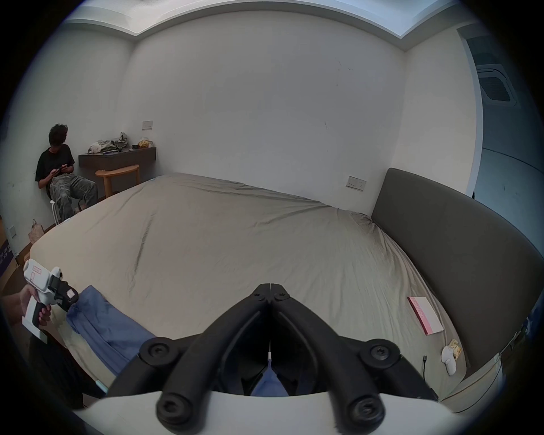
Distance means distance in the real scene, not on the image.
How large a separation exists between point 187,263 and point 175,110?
150.7cm

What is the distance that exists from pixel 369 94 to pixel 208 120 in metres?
1.416

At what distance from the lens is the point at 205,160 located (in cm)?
133.1

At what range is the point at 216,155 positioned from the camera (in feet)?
4.277

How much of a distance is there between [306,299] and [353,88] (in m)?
1.521

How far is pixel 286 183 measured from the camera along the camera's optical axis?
4.408ft

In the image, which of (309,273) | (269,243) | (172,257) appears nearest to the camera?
(172,257)

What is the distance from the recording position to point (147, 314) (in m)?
0.273

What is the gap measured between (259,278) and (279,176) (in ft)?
3.290

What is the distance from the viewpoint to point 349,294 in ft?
1.575

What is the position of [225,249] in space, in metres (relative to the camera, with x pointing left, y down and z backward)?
(0.175, 0.119, -0.584)

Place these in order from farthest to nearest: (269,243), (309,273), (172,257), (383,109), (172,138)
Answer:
(172,138) > (383,109) > (269,243) > (309,273) > (172,257)

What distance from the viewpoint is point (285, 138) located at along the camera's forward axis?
119.4 centimetres

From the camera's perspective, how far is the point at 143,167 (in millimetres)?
1229

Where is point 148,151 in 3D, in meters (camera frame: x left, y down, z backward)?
(1.249, -0.666, -1.220)

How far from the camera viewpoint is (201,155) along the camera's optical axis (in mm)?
1312

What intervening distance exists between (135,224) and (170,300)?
458 millimetres

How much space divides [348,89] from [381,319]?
153.0 centimetres

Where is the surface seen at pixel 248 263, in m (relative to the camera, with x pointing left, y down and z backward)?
(0.084, 0.160, -0.543)

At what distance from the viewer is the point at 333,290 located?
49.4 centimetres

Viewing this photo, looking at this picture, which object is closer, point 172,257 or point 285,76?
point 172,257

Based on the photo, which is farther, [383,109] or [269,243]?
[383,109]

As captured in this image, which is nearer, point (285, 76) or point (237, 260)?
point (237, 260)
